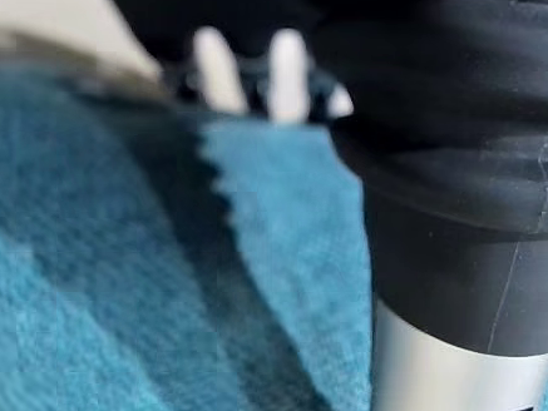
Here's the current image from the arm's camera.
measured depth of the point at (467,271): 2.4 inches
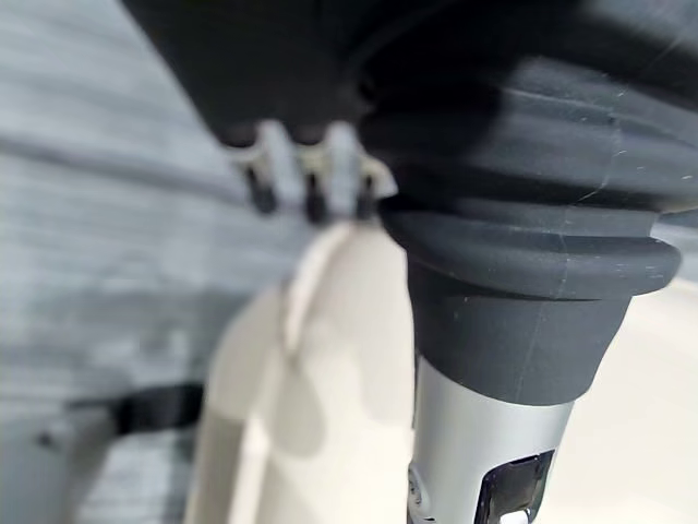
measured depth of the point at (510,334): 3.0 inches
